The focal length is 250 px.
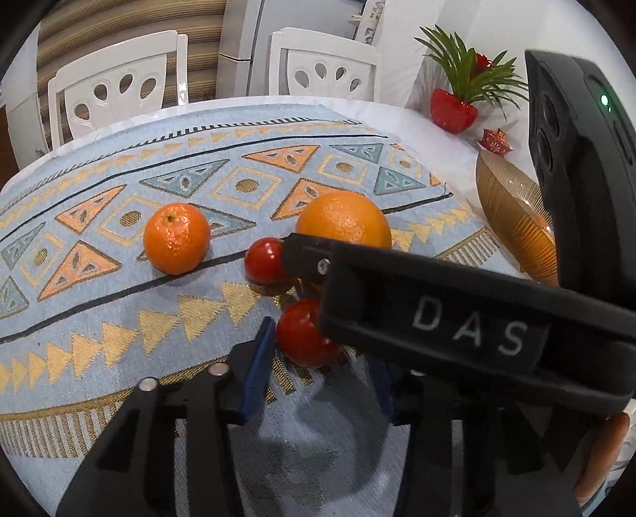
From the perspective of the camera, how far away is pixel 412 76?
0.557 meters

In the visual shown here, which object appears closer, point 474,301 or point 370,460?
point 474,301

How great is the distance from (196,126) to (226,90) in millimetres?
1000

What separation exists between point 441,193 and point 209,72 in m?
1.618

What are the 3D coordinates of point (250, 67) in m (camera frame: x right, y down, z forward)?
(-0.286, -0.817, 0.758)

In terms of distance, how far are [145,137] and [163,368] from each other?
0.949 feet

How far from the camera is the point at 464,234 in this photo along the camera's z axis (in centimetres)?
22.1

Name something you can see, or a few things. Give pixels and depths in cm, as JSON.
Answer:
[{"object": "amber bowl", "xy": [513, 211], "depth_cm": 19.1}, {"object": "mandarin", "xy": [176, 238], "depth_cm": 11.6}, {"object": "patterned tablecloth", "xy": [119, 318], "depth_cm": 10.5}]

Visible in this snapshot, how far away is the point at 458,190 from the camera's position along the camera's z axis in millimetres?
303

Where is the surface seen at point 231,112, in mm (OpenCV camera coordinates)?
(-135, -232, 311)

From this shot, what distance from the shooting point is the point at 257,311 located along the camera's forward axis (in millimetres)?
132

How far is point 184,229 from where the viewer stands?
11.9 cm

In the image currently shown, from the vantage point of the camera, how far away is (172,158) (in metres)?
0.193

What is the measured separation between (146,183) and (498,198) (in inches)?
13.69

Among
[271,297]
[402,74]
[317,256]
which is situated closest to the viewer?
[317,256]

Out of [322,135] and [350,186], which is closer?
[350,186]

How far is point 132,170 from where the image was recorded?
17.3cm

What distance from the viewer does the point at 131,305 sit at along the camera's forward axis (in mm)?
112
